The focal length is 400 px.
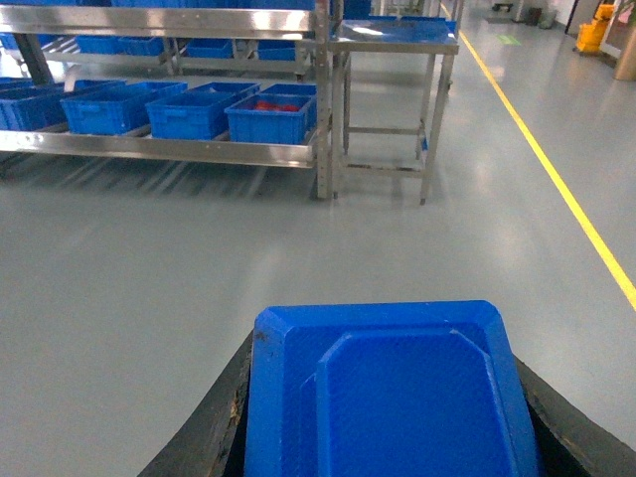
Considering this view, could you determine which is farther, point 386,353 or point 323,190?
point 323,190

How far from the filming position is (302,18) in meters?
1.500

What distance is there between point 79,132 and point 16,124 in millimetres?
279

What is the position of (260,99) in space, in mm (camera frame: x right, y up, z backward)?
(-363, 811, -2183)

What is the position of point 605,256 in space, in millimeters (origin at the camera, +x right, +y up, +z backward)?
(1231, -36, -1774)

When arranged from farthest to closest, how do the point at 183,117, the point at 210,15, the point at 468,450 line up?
the point at 183,117 → the point at 210,15 → the point at 468,450

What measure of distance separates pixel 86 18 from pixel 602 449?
206.4 centimetres

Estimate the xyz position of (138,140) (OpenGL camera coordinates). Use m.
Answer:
(-0.900, 0.517, -1.907)

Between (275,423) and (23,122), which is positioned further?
(23,122)

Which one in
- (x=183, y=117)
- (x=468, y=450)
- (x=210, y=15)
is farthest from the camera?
(x=183, y=117)

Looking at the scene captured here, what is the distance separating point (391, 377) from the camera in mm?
67

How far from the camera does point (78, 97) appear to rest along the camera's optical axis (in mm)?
2015

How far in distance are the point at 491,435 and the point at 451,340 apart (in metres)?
0.016

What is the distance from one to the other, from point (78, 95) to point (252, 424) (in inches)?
100.51

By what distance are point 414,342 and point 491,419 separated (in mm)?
17

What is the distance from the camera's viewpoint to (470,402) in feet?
0.216

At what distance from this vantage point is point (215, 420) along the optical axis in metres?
0.067

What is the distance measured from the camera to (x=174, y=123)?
1903 mm

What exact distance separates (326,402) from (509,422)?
30mm

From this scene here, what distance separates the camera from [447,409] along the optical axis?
0.066 m

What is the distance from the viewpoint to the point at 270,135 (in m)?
1.830

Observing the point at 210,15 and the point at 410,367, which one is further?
the point at 210,15

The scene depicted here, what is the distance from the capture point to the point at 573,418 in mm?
70
